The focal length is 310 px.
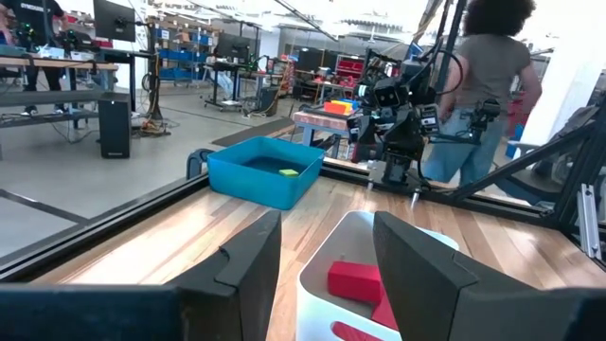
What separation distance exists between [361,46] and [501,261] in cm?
437.4

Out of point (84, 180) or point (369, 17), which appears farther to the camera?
point (369, 17)

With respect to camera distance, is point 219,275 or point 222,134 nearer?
point 219,275

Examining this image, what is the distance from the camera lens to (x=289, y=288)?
1.213 feet

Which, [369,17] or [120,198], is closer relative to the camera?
[120,198]

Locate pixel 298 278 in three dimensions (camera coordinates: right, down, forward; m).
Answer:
(-0.006, 0.089, 0.262)

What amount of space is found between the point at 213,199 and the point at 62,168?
282.4 cm

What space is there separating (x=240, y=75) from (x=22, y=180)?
10.409 feet

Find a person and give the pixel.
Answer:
[488,85]

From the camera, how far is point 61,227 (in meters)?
1.862

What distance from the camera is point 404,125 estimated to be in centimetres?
62.3

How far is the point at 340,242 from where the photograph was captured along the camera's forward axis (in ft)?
1.312

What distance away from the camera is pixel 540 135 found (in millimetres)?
2125

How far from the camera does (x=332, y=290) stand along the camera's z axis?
35.3 centimetres

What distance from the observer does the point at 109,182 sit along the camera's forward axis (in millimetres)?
2505

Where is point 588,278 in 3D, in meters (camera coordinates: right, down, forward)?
(0.456, 0.168, 0.489)

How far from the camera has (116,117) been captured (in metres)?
2.897

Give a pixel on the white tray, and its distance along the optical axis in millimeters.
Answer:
(330,260), 373 millimeters

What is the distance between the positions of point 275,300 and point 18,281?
265 millimetres
